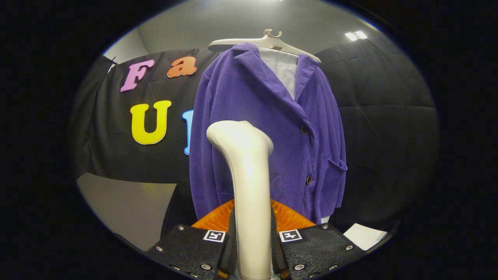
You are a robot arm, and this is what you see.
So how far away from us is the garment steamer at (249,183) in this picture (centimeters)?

It's roughly 11.1 cm from the lens.

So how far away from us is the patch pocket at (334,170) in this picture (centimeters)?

It's roughly 25.2 cm from the lens.

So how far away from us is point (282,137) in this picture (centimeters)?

It's roughly 24.4 cm from the lens.

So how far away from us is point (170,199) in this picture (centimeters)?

It's roughly 21.0 cm from the lens.

